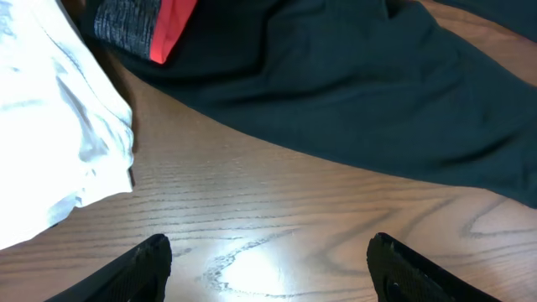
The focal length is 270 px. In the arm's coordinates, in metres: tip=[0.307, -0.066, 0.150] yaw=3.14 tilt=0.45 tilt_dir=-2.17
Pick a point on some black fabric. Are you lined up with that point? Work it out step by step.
Black fabric: pixel (340, 78)
Where the gripper would land: (223, 172)
Gap right in the picture ≈ 0.111 m
Gap up in the picture ≈ 0.089 m
Picture right, in the arm's axes = (cos(yaw), sin(yaw)) = (cos(3.14), sin(3.14)) = (-1.000, 0.002)
Picture up, in the arm's axes = (-sin(yaw), cos(yaw)) = (-0.002, -1.000)
Move = gap right × picture right + gap up × picture up = 0.111 × (-1.000, 0.002) + 0.089 × (-0.002, -1.000) = (-0.111, -0.089) m
Goal = tip + move = (0.307, -0.066) + (-0.111, -0.089) = (0.196, -0.155) m
Length of the move = √((-0.111)² + (-0.089)²) = 0.142 m
Lined up (within 0.02 m)? 0.142 ≥ 0.02, so no
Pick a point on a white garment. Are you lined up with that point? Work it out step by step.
White garment: pixel (65, 114)
Where the gripper would land: (223, 172)
Gap right in the picture ≈ -0.102 m
Gap up in the picture ≈ 0.049 m
Picture right, in the arm's axes = (cos(yaw), sin(yaw)) = (cos(3.14), sin(3.14)) = (-1.000, 0.002)
Picture up, in the arm's axes = (-sin(yaw), cos(yaw)) = (-0.002, -1.000)
Move = gap right × picture right + gap up × picture up = -0.102 × (-1.000, 0.002) + 0.049 × (-0.002, -1.000) = (0.102, -0.049) m
Goal = tip + move = (0.307, -0.066) + (0.102, -0.049) = (0.409, -0.115) m
Length of the move = √(0.102² + (-0.049)²) = 0.113 m
Lined up (within 0.02 m)? 0.113 ≥ 0.02, so no
